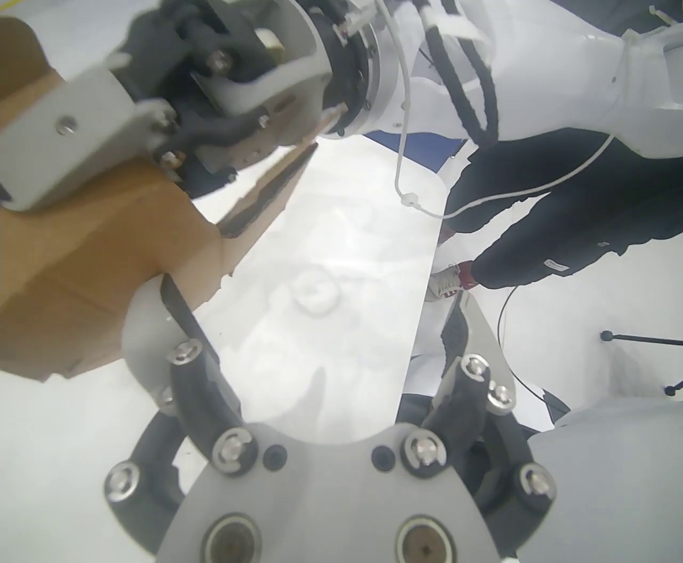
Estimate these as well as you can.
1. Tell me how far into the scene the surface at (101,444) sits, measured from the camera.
22.5 cm
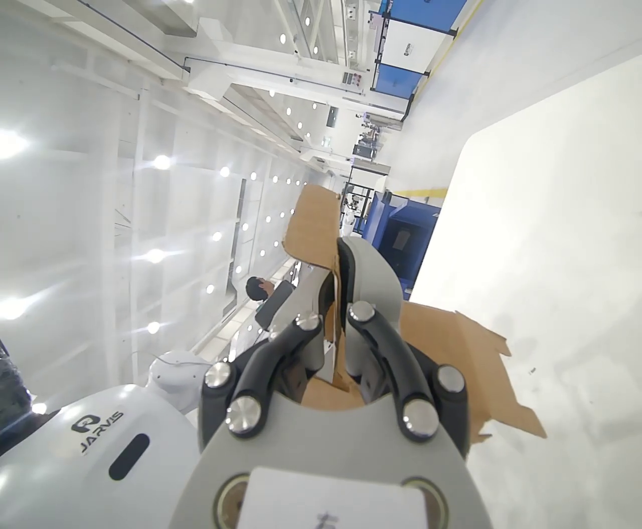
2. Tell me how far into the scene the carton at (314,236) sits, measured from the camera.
11.8 cm
